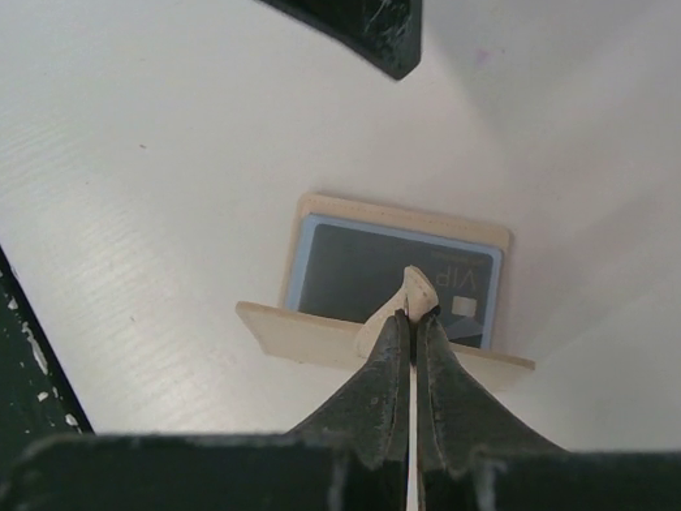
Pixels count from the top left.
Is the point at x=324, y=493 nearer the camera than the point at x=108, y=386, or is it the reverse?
the point at x=324, y=493
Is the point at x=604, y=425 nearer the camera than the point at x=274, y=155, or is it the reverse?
the point at x=604, y=425
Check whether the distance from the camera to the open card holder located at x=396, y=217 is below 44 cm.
yes
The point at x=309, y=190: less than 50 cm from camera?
yes
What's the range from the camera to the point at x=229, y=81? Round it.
30 cm
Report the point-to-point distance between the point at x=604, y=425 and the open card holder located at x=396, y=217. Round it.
14 cm
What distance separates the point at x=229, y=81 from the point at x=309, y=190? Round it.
7 cm
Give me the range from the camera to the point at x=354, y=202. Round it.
28 cm
